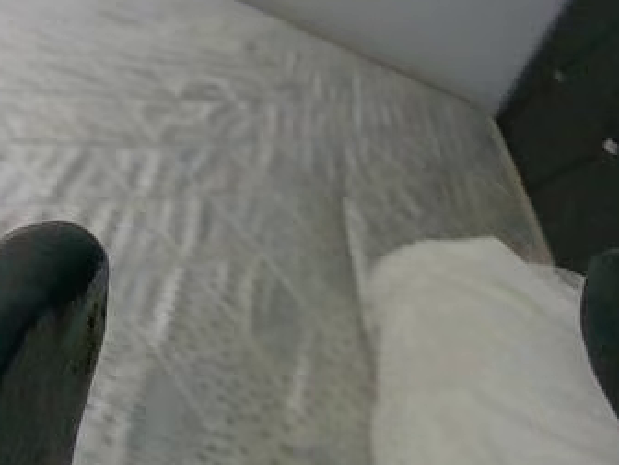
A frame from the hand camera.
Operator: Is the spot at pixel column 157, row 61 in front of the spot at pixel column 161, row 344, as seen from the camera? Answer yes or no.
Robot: No.
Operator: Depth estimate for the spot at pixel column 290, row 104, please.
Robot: 1.091 meters from the camera.
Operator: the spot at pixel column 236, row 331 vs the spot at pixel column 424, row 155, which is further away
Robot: Looks like the spot at pixel column 424, row 155.
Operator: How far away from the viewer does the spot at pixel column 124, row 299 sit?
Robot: 0.641 meters, roughly.
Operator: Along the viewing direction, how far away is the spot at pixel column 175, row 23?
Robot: Approximately 1.137 meters.
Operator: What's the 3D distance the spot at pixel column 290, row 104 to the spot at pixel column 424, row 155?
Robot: Close to 0.225 meters.
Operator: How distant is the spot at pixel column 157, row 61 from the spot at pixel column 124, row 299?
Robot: ~0.474 meters
